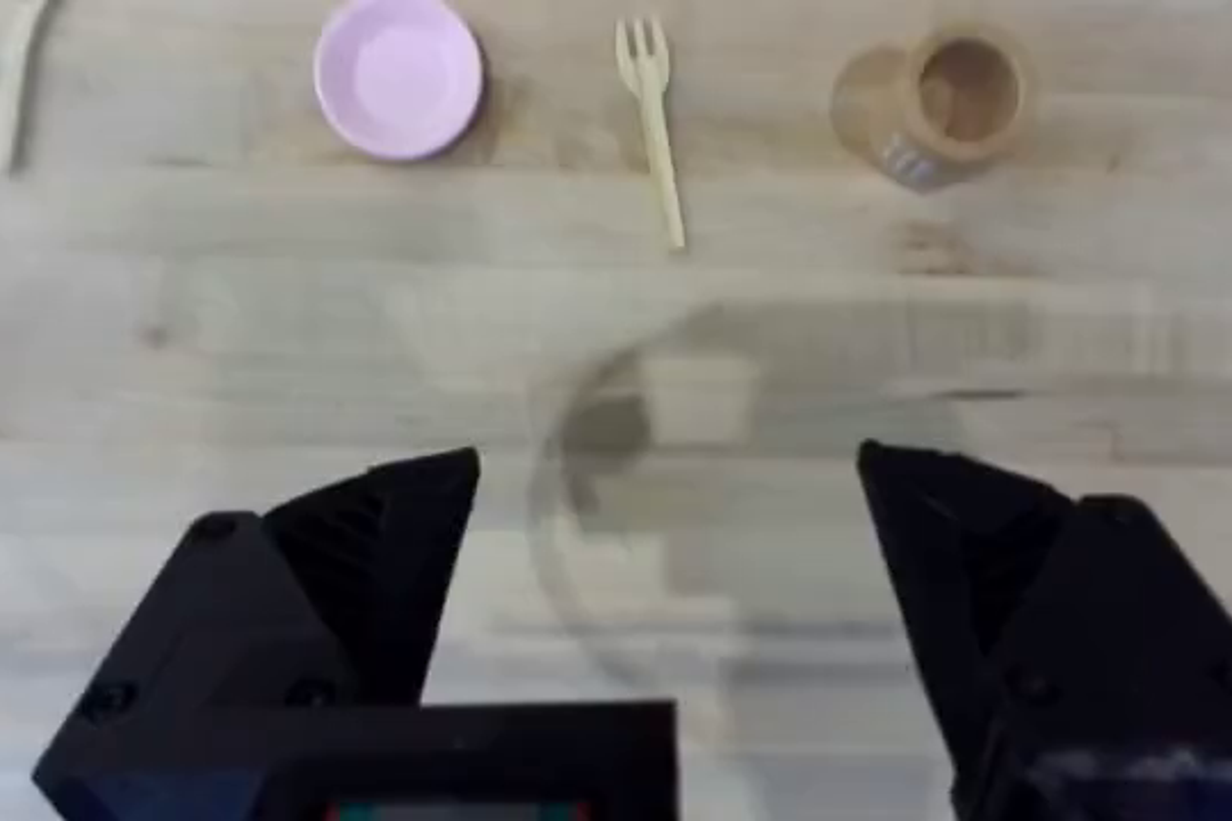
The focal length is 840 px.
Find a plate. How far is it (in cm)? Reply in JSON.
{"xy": [398, 74], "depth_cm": 40.2}
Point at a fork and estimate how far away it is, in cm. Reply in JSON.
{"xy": [651, 126], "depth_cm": 40.7}
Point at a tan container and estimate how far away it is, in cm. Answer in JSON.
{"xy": [950, 103], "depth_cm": 39.3}
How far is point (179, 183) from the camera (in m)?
0.406
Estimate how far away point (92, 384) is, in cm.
40.7
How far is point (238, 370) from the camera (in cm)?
40.8
